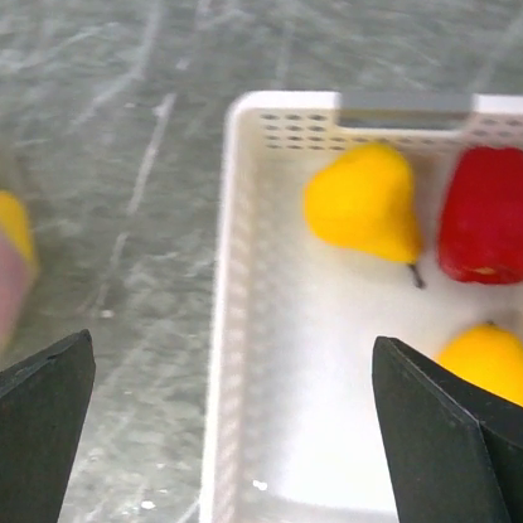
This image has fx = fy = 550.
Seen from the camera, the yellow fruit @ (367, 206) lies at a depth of 0.34 meters.
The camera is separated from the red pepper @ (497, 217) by 0.32 meters.
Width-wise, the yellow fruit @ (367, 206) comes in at 0.07 meters.
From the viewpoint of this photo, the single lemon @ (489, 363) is 0.33 meters away.
